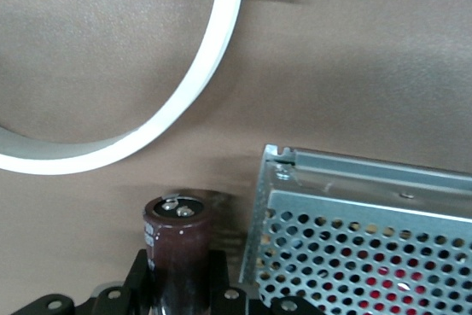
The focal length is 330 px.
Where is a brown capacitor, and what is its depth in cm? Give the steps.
Pixel: (177, 220)
Opposite edges: (151, 271), (207, 271)
Apparent size = 207 - 151 = 56 px
Real size ≈ 2.3 cm
Depth = focal length * real size / apparent size = 330 * 2.3 / 56 = 13.6 cm
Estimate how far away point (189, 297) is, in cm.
13.2
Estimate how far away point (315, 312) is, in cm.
10.6
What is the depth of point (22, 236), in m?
0.178
